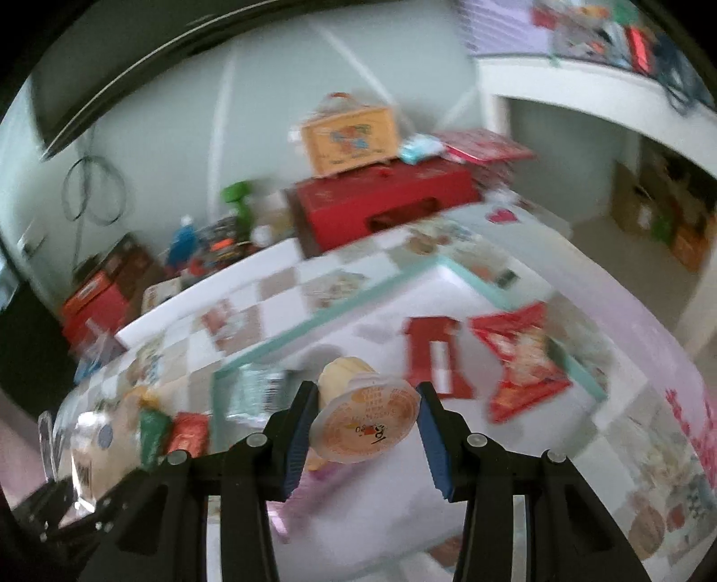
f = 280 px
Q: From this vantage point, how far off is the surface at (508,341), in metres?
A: Roughly 0.177 m.
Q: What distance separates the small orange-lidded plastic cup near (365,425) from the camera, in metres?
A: Roughly 0.105 m.
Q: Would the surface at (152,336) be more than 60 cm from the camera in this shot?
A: No.
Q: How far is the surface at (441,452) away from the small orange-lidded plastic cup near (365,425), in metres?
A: Roughly 0.038 m.
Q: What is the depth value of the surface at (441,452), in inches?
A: Roughly 2.9 in.
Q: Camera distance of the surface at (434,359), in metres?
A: Roughly 0.214 m.
